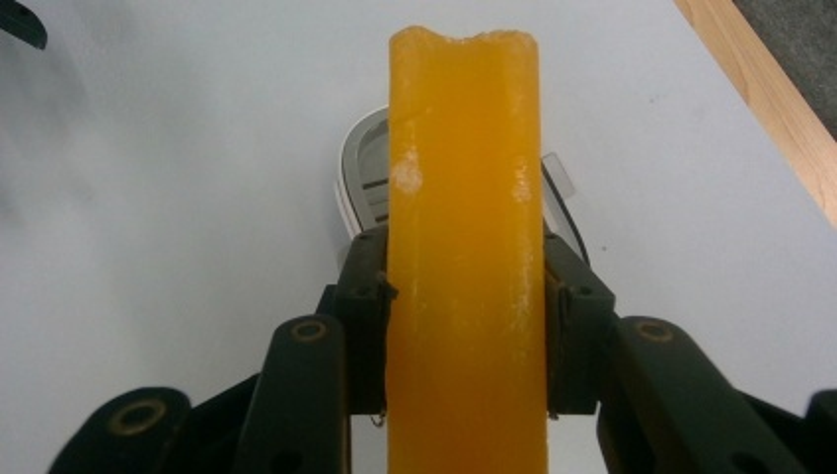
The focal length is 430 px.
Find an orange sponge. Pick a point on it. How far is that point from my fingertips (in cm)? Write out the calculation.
Where the fingertips would meet: at (451, 261), depth ≈ 11.2 cm
Orange sponge: at (464, 245), depth ≈ 8.2 cm
Ahead = object depth - fingertip depth = 8.2 - 11.2 = -3.0 cm
Right of the fingertips ≈ 0.0 cm
Down from the fingertips ≈ -0.5 cm
Total distance = sqrt(ahead^2 + right^2 + down^2) = sqrt((-3.0)^2 + 0.0^2 + (-0.5)^2) = 3.0 cm
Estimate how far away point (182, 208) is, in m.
0.23
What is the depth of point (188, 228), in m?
0.23
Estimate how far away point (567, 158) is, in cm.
24.8
